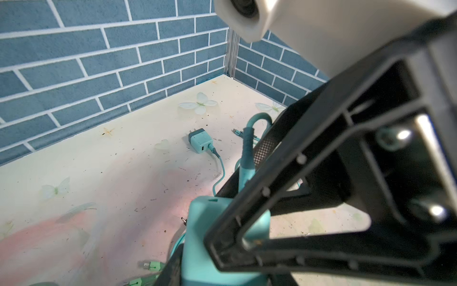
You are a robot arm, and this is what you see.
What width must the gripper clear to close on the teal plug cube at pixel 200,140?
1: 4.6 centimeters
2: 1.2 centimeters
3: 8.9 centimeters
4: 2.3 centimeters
1

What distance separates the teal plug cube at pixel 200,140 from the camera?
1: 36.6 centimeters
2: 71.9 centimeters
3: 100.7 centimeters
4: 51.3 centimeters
1

